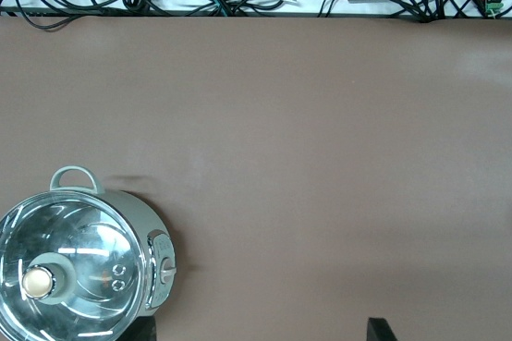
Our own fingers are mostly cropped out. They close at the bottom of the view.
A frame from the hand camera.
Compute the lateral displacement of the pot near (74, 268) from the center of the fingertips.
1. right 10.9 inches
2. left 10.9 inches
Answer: 2
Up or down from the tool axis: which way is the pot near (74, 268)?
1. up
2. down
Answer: 2
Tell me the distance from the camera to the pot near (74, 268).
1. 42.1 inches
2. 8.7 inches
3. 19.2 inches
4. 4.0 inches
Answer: 3
